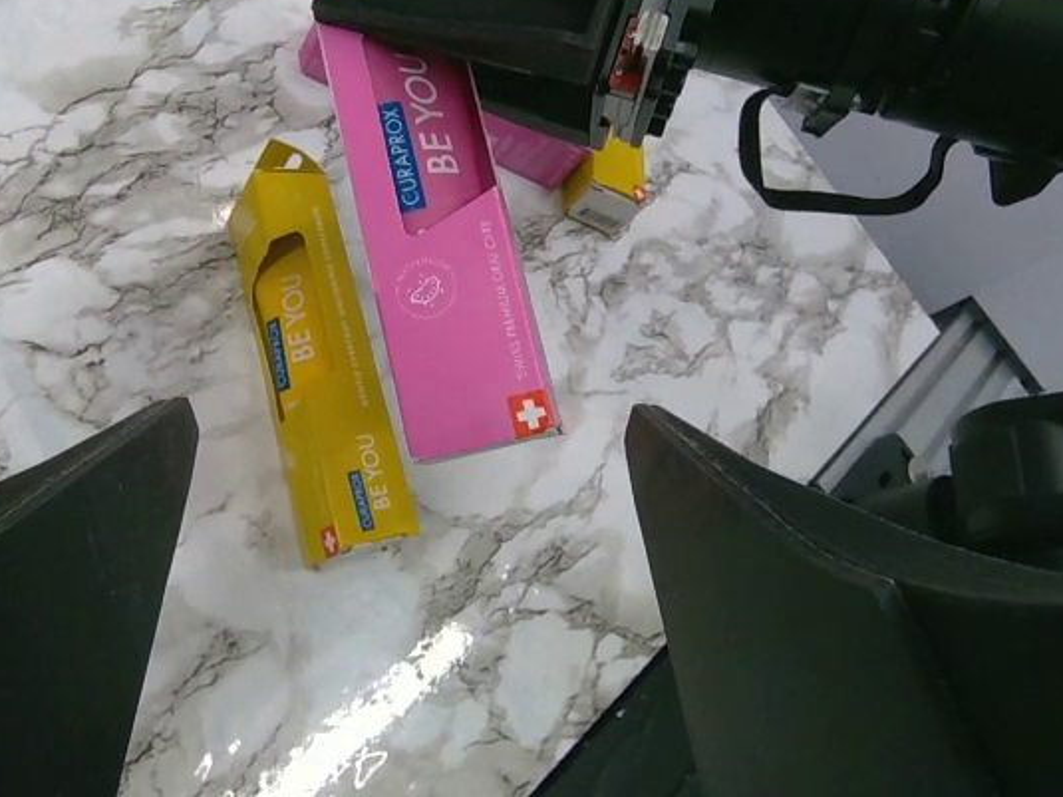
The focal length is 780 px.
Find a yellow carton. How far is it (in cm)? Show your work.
Pixel: (340, 450)
Edges: (264, 361), (366, 334)
Size in the image = √((366 − 264)² + (361 − 334)²) = 106 px
Physical size ≈ 4.2 cm
Distance from the camera = focal length × physical size ÷ size in the image = 780 × 4.2 ÷ 106 = 30.9 cm
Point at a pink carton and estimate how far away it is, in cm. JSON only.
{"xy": [543, 159], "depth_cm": 43.7}
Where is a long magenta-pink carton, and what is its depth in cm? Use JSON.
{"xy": [459, 324], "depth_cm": 19.0}
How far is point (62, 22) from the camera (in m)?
0.350
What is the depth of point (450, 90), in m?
0.214
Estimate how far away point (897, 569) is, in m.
0.072
